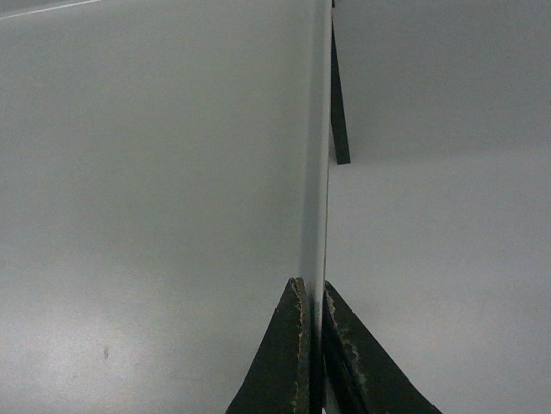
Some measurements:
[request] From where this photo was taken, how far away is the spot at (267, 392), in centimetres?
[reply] 6.5
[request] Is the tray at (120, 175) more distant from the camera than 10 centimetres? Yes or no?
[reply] yes
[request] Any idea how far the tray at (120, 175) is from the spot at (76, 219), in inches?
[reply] 0.8
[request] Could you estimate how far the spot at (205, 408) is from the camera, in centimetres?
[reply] 10.1
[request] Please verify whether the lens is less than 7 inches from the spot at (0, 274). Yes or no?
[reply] yes
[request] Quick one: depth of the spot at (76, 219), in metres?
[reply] 0.137
